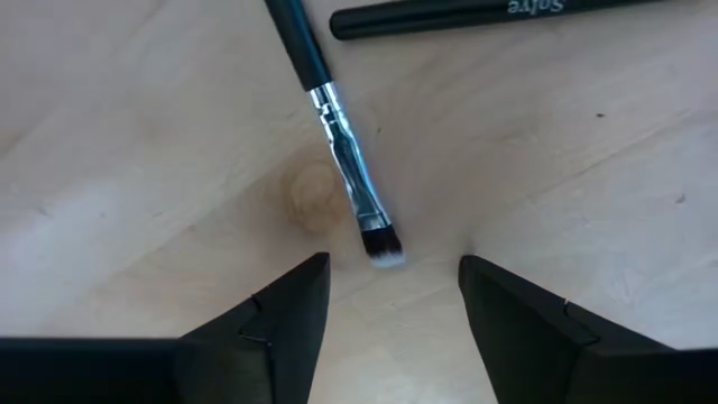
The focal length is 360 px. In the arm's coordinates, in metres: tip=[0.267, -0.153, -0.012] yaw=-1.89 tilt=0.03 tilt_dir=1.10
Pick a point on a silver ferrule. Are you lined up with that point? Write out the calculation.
Silver ferrule: pixel (373, 218)
Going straight down, the gripper lands at: (395, 268)
Gap right in the image ≈ -0.007 m
Gap up in the image ≈ 0.018 m
Image right, in the arm's axes = (cos(yaw), sin(yaw)) = (cos(-1.89), sin(-1.89)) = (-0.314, -0.949)
Image up, in the arm's axes = (-sin(yaw), cos(yaw)) = (0.949, -0.314)
Move = gap right * image right + gap up * image up = -0.007 * (-0.314, -0.949) + 0.018 * (0.949, -0.314) = (0.019, 0.001) m
New position = tip + move = (0.267, -0.153) + (0.019, 0.001) = (0.286, -0.152) m
Distance to move = sqrt(0.019^2 + 0.001^2) = 0.019 m
Lined up (within 0.02 m)? 0.019 < 0.02, so yes
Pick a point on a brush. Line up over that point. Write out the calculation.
Brush: pixel (383, 245)
Going straight down, the gripper lands at: (395, 268)
Gap right in the image ≈ -0.003 m
Gap up in the image ≈ 0.010 m
Image right, in the arm's axes = (cos(yaw), sin(yaw)) = (cos(-1.89), sin(-1.89)) = (-0.314, -0.949)
Image up, in the arm's axes = (-sin(yaw), cos(yaw)) = (0.949, -0.314)
Move = gap right * image right + gap up * image up = -0.003 * (-0.314, -0.949) + 0.010 * (0.949, -0.314) = (0.010, 0.000) m
New position = tip + move = (0.267, -0.153) + (0.010, 0.000) = (0.277, -0.153) m
Distance to move = sqrt(0.010^2 + 0.000^2) = 0.010 m
Lined up before the move (within 0.02 m)? 0.010 < 0.02, so yes
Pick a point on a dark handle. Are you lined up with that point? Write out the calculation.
Dark handle: pixel (293, 18)
Going straight down, the gripper lands at: (395, 268)
Gap right in the image ≈ -0.025 m
Gap up in the image ≈ 0.067 m
Image right, in the arm's axes = (cos(yaw), sin(yaw)) = (cos(-1.89), sin(-1.89)) = (-0.314, -0.949)
Image up, in the arm's axes = (-sin(yaw), cos(yaw)) = (0.949, -0.314)
Move = gap right * image right + gap up * image up = -0.025 * (-0.314, -0.949) + 0.067 * (0.949, -0.314) = (0.071, 0.003) m
New position = tip + move = (0.267, -0.153) + (0.071, 0.003) = (0.338, -0.150) m
Distance to move = sqrt(0.071^2 + 0.003^2) = 0.071 m
Lined up (within 0.02 m)? 0.071 >= 0.02, so no
